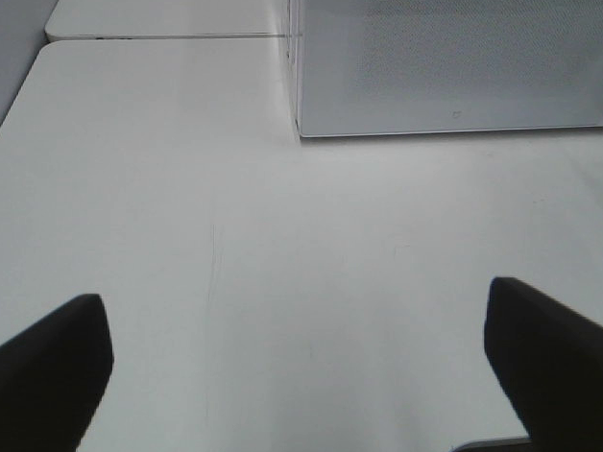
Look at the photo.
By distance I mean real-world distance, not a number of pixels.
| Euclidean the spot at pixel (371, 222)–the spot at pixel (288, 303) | 12 cm |
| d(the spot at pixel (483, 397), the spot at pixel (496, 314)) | 29 cm |
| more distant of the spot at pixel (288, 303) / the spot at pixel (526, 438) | the spot at pixel (288, 303) |
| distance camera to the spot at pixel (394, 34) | 44 cm |
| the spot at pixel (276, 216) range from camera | 48 cm |
